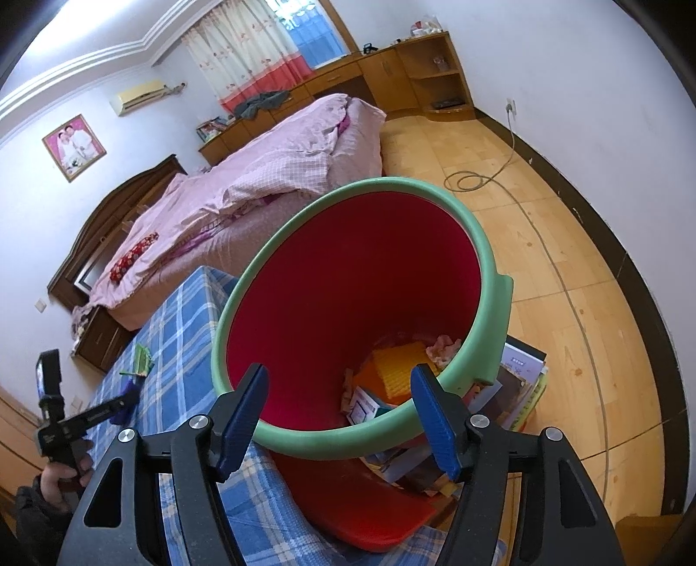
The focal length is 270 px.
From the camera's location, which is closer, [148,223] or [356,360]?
[356,360]

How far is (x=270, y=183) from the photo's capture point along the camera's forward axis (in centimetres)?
69.4

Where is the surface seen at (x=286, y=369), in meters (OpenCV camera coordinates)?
(-0.061, 0.079, 0.287)

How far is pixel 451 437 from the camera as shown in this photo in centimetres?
6.7

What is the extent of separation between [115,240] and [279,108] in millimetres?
2195

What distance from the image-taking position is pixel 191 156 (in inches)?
107.61

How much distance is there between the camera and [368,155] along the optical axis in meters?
1.143

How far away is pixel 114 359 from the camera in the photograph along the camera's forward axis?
138.9 cm

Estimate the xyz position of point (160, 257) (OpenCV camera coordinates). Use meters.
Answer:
(-0.821, -0.186, 1.010)

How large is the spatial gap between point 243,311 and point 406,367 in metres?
0.220

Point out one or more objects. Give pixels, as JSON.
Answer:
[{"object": "cable", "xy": [474, 174]}]

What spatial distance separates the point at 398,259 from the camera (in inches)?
11.71

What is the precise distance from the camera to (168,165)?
7.678 ft

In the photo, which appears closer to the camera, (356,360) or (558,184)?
(356,360)

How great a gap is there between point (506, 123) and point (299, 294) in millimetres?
1664

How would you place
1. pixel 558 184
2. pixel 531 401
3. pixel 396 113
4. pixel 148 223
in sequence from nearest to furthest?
pixel 531 401 < pixel 558 184 < pixel 148 223 < pixel 396 113

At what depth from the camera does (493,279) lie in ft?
0.474

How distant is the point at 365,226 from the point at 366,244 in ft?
0.072
